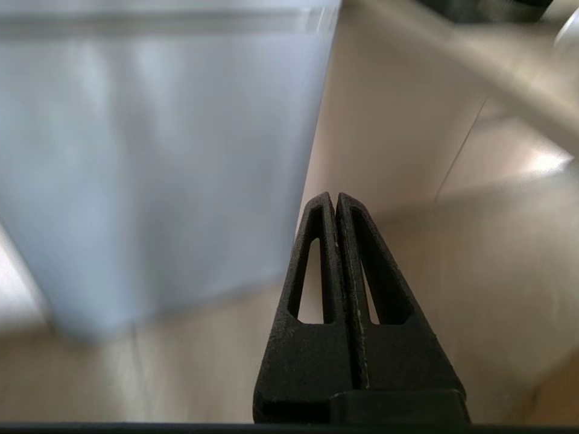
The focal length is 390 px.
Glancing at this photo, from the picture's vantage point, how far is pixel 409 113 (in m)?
1.078

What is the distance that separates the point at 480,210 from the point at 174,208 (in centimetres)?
132.2

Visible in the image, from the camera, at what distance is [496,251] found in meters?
1.508

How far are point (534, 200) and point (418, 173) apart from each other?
80.5 cm

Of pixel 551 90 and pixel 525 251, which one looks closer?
pixel 551 90

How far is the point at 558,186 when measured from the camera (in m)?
1.842

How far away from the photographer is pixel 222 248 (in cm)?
100.6

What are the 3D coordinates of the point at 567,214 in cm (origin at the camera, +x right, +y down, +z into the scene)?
(123.3, -1.0, 172.0)

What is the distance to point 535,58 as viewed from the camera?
0.554 m

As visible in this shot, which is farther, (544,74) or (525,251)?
(525,251)

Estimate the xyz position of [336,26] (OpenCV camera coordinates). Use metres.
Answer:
(0.086, -0.354, 0.727)

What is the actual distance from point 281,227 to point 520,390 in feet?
2.867

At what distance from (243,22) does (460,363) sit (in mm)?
1099

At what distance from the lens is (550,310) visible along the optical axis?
1377mm

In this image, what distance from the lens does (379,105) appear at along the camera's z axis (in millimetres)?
1008

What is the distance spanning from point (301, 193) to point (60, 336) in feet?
2.432

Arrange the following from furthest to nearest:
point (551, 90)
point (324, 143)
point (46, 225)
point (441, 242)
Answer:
point (441, 242) > point (324, 143) > point (46, 225) > point (551, 90)

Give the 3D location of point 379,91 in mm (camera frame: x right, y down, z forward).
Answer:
(220, -313, 972)

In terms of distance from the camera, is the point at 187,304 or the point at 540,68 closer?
the point at 540,68

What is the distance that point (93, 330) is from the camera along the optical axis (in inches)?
39.89

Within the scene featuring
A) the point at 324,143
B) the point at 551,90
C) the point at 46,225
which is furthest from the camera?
the point at 324,143

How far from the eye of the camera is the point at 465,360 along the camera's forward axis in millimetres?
1190

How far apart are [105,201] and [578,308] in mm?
1579
